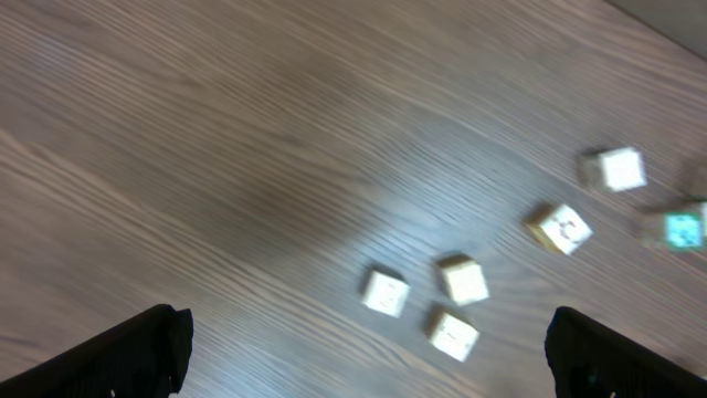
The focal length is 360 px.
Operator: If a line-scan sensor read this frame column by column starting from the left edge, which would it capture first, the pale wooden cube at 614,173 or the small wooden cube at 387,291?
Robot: the small wooden cube
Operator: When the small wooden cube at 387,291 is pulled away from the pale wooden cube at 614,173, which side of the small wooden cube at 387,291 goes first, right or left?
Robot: left
